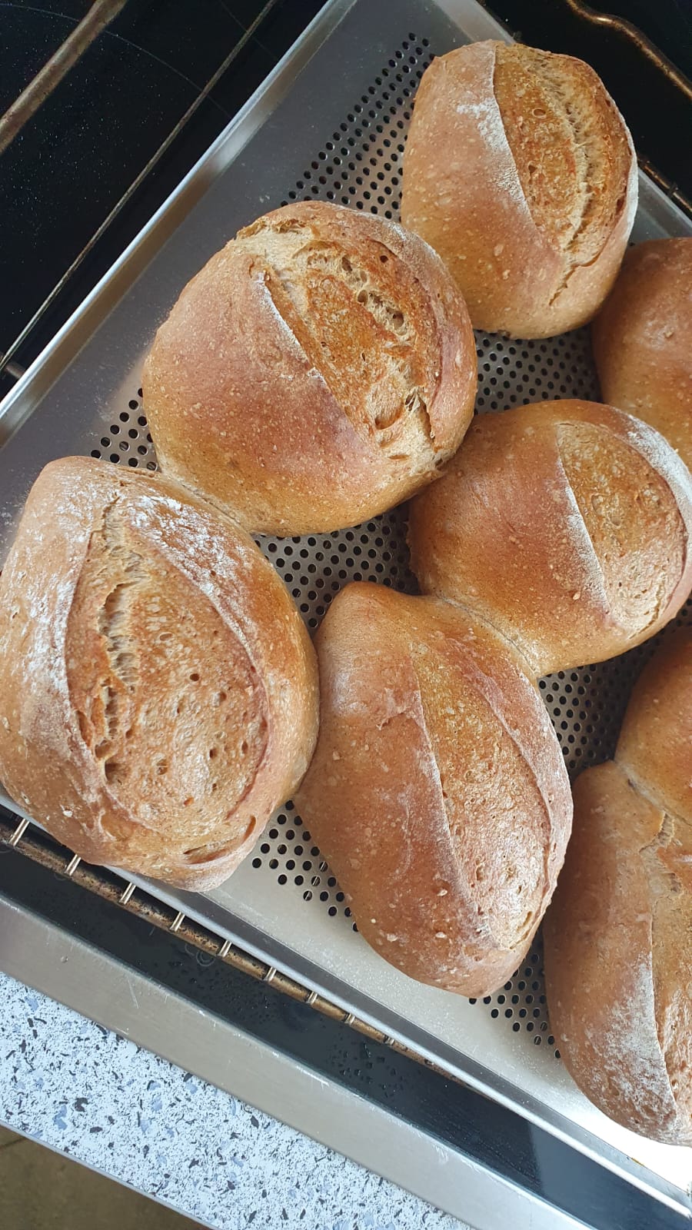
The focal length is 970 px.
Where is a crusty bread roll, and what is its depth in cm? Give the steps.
Location: (434, 786)
Edge pixels: (389, 590), (478, 993)
Apparent size = √((478 − 389)² + (993 − 590)²) = 413 px
Real size ≈ 11.8 cm
Distance from the camera = focal length × real size ÷ apparent size = 970 × 11.8 ÷ 413 = 27.7 cm
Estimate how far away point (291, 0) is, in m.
0.347
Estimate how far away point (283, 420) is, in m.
0.261
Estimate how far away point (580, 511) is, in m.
0.295
